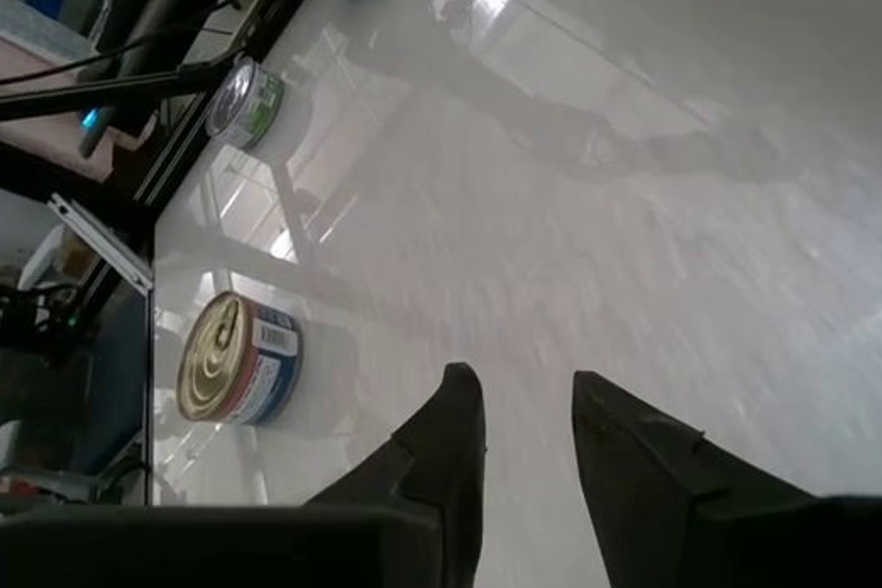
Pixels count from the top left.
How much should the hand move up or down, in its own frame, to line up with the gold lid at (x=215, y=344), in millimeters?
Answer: 98 millimeters down
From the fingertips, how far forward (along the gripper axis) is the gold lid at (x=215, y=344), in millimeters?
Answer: 227 millimeters
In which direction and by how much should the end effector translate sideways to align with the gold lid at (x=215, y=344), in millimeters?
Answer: 180 millimeters left
